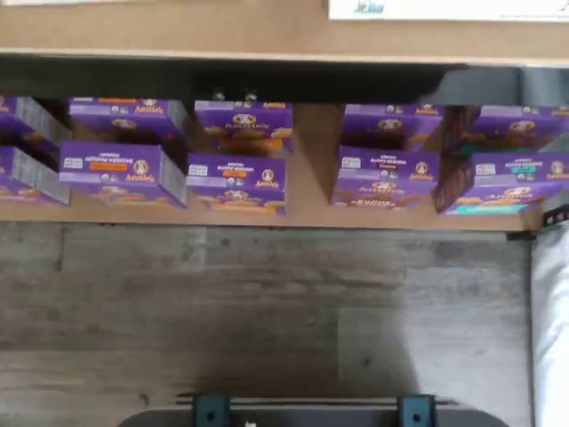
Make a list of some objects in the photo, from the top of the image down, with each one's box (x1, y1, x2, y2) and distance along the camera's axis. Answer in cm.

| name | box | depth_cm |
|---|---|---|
| purple snack box | [0, 97, 71, 169] | 80.2 |
| purple snack box | [69, 98, 189, 172] | 78.5 |
| purple snack box | [195, 101, 293, 155] | 82.0 |
| purple snack box | [341, 104, 444, 151] | 79.2 |
| purple snack box | [443, 106, 569, 155] | 81.8 |
| purple snack box | [60, 141, 187, 207] | 73.8 |
| purple snack box | [332, 145, 439, 209] | 73.6 |
| purple snack box | [0, 146, 70, 205] | 77.8 |
| purple snack box | [435, 152, 569, 215] | 73.4 |
| purple snack box | [187, 154, 286, 214] | 73.6 |

